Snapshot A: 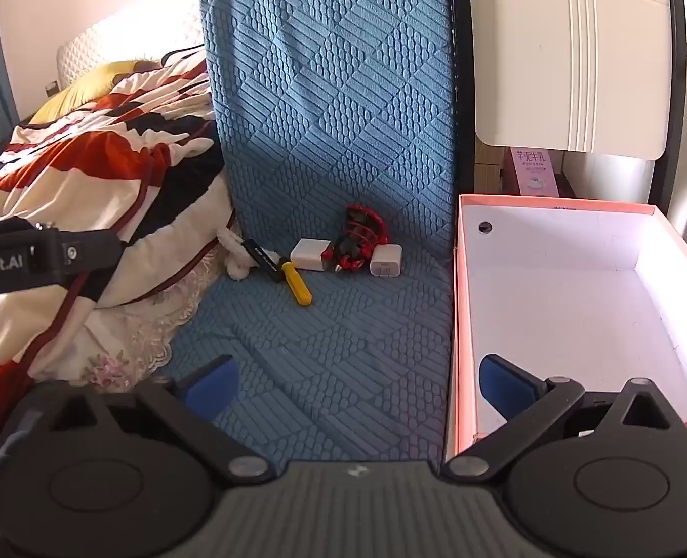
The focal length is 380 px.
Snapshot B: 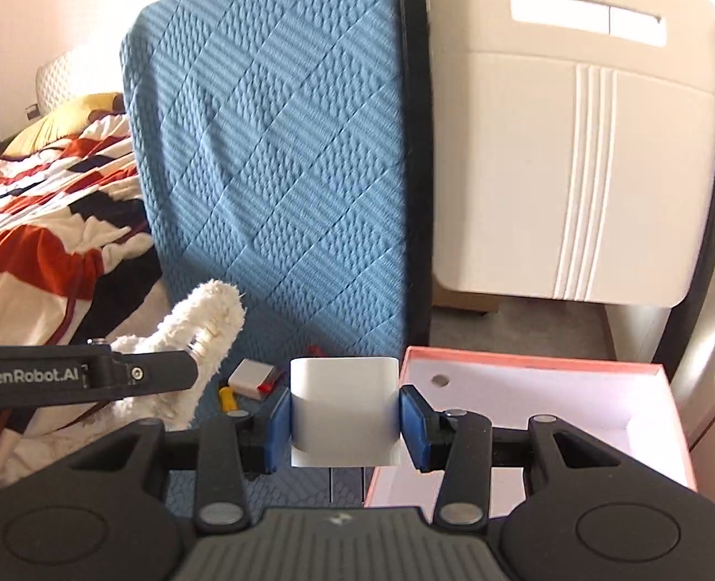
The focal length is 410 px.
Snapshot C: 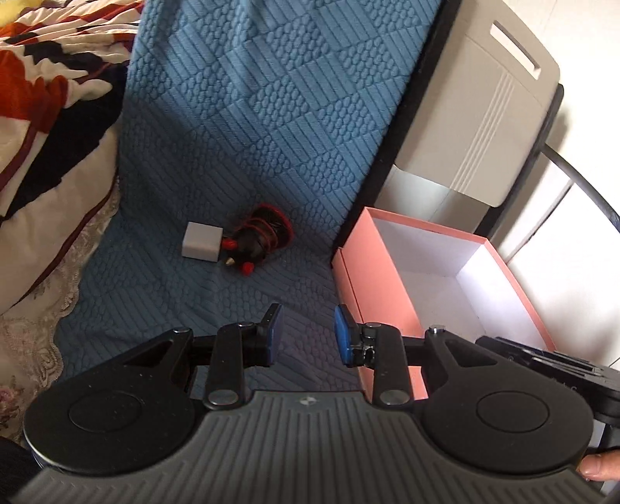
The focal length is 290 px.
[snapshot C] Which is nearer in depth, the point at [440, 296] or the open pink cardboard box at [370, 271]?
the open pink cardboard box at [370, 271]
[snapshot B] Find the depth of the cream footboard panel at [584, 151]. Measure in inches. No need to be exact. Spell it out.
thirteen inches
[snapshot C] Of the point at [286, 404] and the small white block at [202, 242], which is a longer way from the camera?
the small white block at [202, 242]
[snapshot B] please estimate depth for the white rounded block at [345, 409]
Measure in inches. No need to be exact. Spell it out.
five inches
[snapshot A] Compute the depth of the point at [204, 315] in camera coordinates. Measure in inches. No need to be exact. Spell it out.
twenty-one inches
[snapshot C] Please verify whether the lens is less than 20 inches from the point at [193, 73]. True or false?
true
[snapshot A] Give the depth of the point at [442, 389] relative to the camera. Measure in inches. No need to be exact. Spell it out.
fifteen inches
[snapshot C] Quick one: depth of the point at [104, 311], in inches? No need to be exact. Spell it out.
eleven inches
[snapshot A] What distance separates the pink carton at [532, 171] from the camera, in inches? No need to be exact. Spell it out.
forty-eight inches
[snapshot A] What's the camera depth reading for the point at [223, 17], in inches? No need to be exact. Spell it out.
seventeen inches
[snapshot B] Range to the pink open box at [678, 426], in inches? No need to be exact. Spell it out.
twelve inches
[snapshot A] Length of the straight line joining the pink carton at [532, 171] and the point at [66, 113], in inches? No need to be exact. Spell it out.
eighty-three inches
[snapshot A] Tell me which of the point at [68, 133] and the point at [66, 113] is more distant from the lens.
the point at [66, 113]
